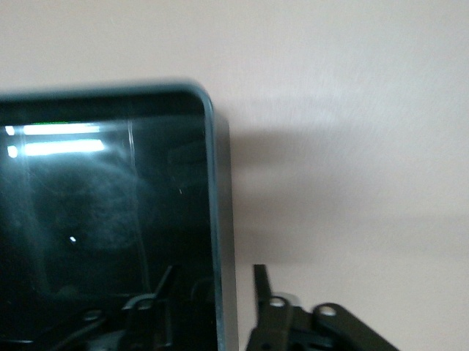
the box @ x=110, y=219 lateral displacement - 93 mm to the left
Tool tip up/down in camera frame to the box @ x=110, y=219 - up
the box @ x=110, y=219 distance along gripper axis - 73 mm
